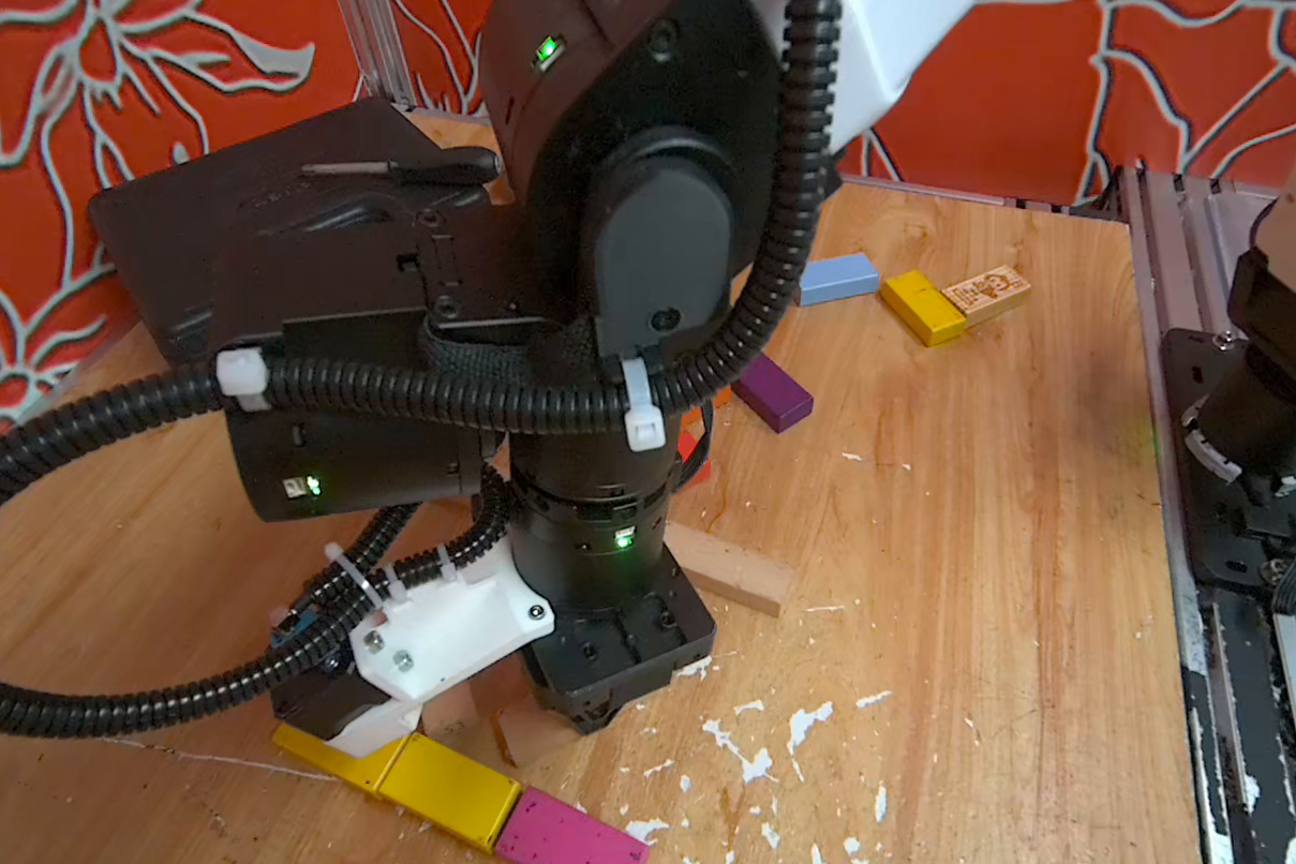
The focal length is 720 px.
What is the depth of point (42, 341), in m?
0.511
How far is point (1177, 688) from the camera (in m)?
0.363
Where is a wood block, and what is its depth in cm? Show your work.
Position in the image: (909, 291)
Opposite edges: (893, 277), (952, 339)
Span in the image = sqrt((952 - 893)^2 + (339 - 277)^2) = 86 px
Physical span: about 6.4 cm
Depth = focal length * physical span / span in the image = 720 * 6.4 / 86 = 53.6 cm
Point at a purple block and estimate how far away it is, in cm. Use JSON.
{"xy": [559, 845], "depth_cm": 31.2}
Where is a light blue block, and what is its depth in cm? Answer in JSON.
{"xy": [845, 277], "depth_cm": 53.6}
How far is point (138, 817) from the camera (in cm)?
33.3
